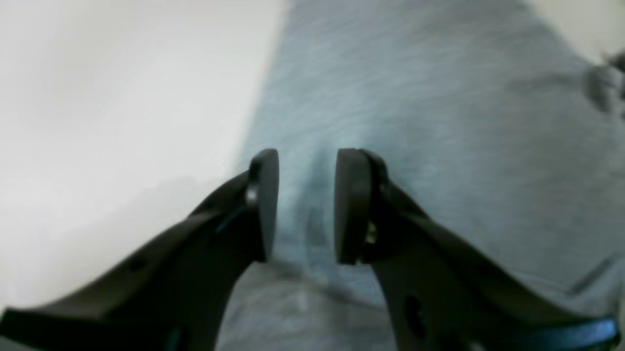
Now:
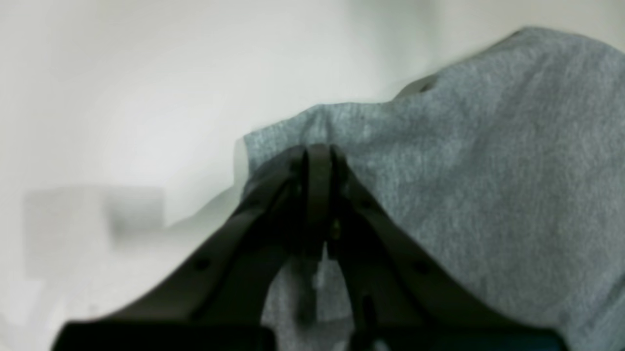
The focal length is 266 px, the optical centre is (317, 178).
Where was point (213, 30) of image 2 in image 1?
out of view
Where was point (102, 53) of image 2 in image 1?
out of view
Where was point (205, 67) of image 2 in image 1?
out of view
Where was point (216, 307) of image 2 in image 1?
on the gripper
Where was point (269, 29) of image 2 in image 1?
out of view
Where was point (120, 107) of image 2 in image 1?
out of view
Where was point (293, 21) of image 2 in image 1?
out of view
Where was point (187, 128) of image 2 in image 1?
out of view
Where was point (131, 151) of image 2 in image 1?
out of view
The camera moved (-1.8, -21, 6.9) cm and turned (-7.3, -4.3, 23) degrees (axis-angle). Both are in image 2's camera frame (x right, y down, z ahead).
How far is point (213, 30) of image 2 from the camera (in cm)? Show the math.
Match in image 1: out of view, so can't triangulate
Depth ≈ 12.8 cm
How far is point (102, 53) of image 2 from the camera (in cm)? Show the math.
Match in image 1: out of view, so can't triangulate
Depth ≈ 11.8 cm
